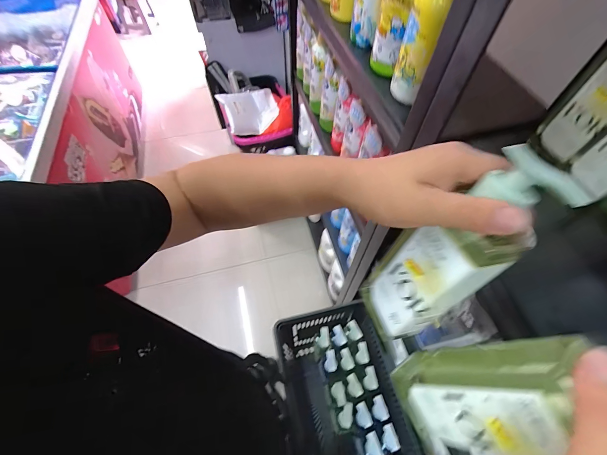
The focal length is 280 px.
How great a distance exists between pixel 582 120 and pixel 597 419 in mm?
424

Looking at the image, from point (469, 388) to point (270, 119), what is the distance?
1693mm

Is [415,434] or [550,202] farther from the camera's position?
[415,434]

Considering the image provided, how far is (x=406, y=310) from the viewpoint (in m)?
0.273

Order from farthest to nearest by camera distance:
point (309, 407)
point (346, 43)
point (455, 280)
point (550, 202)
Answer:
point (309, 407) → point (346, 43) → point (550, 202) → point (455, 280)

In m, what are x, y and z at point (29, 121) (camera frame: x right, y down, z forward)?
(-1.394, -0.540, 1.438)

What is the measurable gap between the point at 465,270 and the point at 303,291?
151.9 centimetres

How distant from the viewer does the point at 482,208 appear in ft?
0.623

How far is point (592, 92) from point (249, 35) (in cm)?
180.2

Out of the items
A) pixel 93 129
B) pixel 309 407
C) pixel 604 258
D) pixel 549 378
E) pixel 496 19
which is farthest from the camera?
pixel 93 129

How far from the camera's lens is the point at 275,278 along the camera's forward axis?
1.709 m

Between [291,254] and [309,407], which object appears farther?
[291,254]

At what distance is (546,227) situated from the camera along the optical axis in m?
0.507

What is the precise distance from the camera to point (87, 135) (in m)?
1.607

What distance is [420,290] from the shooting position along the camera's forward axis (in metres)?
0.257

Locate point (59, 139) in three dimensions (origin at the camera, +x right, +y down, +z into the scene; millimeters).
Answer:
(-1357, -489, 1574)

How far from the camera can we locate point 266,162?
300mm

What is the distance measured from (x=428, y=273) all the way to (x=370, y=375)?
711 millimetres

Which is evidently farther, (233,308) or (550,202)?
(233,308)

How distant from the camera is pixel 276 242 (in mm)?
1813

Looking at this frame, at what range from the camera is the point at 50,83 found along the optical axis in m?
1.535

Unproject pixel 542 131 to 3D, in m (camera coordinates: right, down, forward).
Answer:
(0.380, -0.152, 0.449)

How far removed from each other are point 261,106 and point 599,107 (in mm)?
1631
